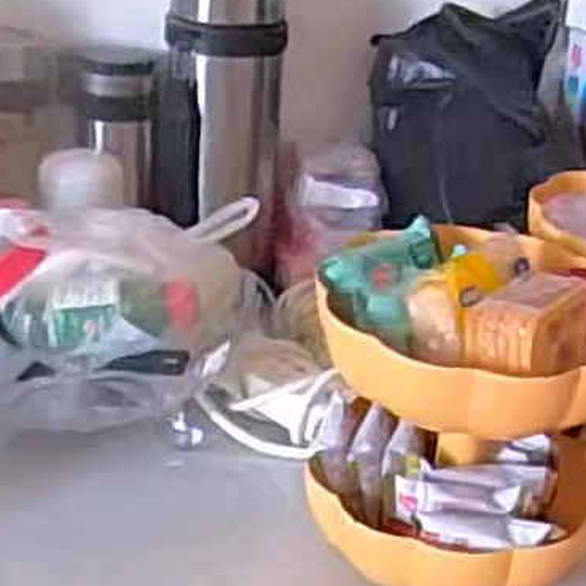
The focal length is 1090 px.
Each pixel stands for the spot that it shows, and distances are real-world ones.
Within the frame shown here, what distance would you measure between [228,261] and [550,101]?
0.434 meters

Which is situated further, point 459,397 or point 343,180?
point 343,180

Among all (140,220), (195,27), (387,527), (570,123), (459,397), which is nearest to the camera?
(459,397)

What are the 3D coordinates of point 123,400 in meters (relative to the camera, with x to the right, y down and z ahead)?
(-0.101, 0.065, 0.665)

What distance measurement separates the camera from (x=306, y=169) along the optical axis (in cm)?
92.4

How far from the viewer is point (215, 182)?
2.997 feet

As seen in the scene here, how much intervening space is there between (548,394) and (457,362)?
51 millimetres

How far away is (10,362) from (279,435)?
195mm

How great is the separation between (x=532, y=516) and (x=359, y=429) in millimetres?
121

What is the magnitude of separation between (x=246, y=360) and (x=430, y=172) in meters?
0.247

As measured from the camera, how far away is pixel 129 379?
661 millimetres

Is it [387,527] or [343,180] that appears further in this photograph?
[343,180]

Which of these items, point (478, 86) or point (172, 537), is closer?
point (172, 537)

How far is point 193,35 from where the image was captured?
869 mm

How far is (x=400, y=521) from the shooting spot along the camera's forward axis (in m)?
0.602

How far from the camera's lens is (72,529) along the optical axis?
75.0cm

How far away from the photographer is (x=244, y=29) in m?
0.874

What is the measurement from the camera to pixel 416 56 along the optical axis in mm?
912

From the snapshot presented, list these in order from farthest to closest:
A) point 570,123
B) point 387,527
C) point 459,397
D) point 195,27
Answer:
point 570,123, point 195,27, point 387,527, point 459,397

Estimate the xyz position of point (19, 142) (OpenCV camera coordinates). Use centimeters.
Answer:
(-21.6, -12.0, 90.4)

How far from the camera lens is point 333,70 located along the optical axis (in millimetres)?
955

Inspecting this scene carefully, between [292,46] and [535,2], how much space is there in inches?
9.51

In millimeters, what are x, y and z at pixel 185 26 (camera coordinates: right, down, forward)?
(-83, -208, 871)
